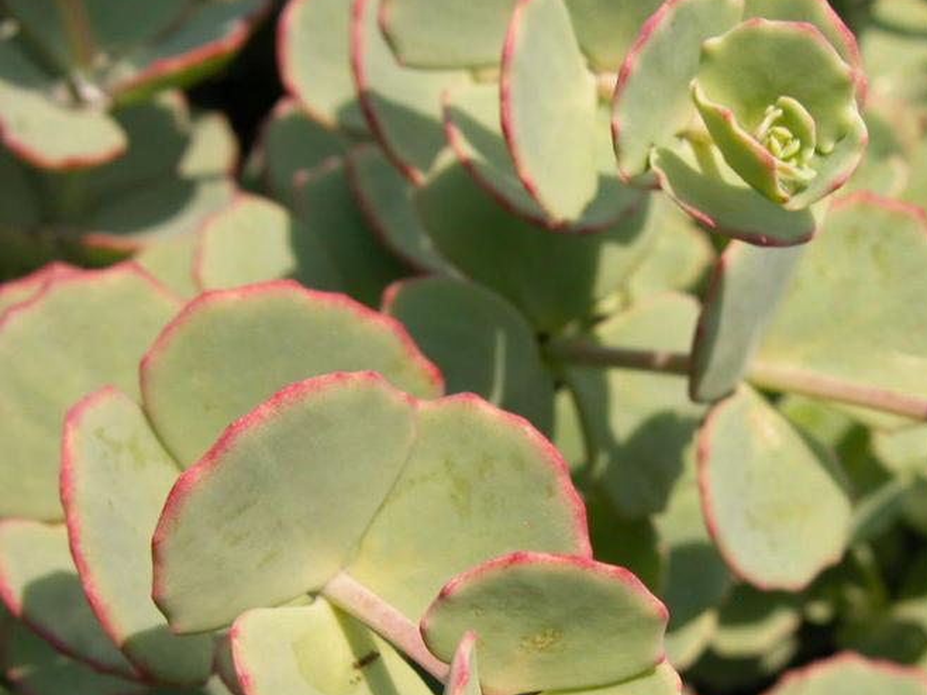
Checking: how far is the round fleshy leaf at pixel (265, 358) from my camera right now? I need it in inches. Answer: 7.3 inches
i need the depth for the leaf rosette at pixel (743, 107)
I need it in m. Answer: 0.182 meters
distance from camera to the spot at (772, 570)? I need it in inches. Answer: 8.3 inches
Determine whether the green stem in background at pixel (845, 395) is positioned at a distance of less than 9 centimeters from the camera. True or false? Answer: false
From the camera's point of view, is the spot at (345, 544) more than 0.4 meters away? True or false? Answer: false
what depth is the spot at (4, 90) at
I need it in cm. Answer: 25.0 centimeters
